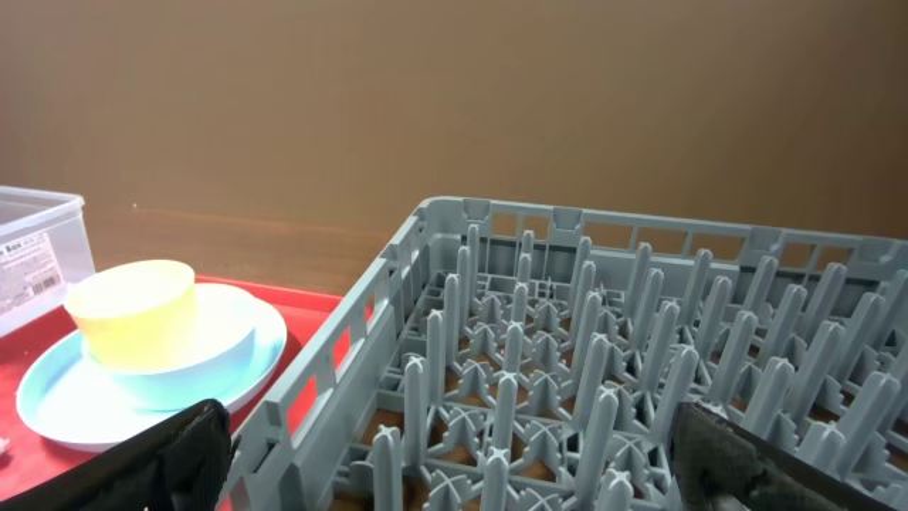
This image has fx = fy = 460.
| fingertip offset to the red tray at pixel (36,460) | 26.9cm left, then 17.3cm down, then 14.0cm forward. |
